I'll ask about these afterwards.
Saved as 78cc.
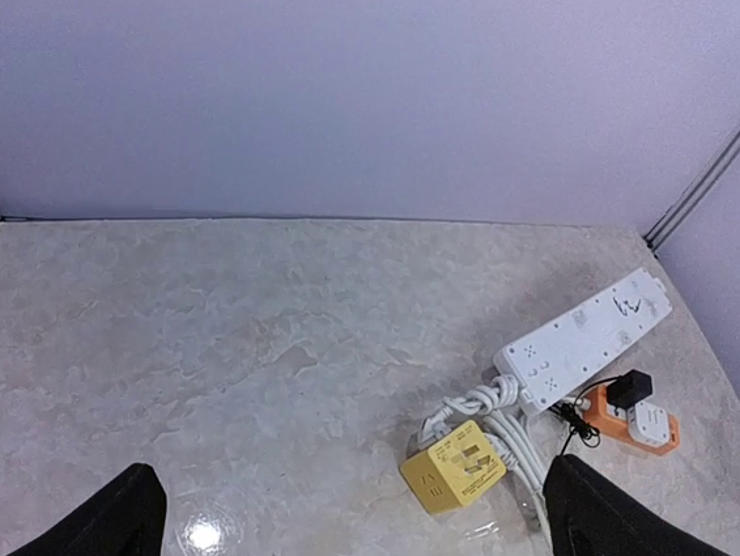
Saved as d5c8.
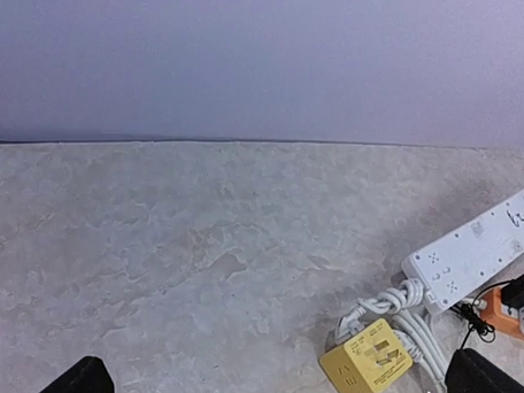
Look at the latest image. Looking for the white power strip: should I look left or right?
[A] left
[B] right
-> [B]
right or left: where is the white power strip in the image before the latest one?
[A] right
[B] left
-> [A]
